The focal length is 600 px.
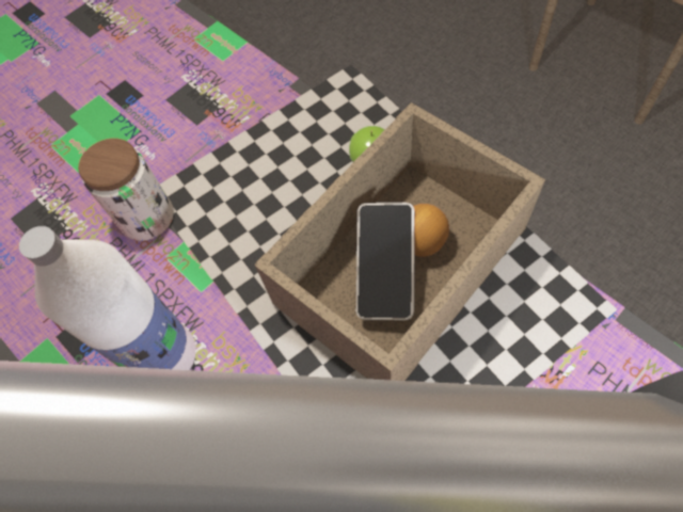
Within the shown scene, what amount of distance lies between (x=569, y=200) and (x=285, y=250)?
51.46 inches

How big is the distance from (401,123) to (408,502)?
0.583 meters

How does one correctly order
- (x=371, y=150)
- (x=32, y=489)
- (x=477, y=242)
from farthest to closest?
(x=477, y=242) → (x=371, y=150) → (x=32, y=489)

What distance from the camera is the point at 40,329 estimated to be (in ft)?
2.647

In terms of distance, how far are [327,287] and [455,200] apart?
0.223 m

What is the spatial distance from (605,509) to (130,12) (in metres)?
1.101

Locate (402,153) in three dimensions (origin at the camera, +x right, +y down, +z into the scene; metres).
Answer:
(0.085, -0.143, 0.825)

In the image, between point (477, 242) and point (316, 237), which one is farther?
point (477, 242)

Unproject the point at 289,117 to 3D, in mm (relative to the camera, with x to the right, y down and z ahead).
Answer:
(-82, -218, 940)

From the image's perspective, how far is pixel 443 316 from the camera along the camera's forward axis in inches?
27.26

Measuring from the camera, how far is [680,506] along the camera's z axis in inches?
10.59

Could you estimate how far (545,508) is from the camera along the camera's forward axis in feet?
0.867

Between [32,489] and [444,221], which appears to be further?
[444,221]

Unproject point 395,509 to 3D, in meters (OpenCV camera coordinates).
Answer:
(0.023, 0.110, 0.259)

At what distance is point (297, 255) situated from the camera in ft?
2.428

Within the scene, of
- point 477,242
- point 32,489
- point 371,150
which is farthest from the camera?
point 477,242

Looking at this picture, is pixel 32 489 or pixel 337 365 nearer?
pixel 32 489

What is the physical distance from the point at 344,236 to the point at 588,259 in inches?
43.14

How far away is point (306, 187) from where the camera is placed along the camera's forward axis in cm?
87.8

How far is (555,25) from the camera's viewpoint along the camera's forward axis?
2087 millimetres

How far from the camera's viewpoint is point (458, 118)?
1.934 meters

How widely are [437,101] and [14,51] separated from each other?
1.290m

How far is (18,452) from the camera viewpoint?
0.239m
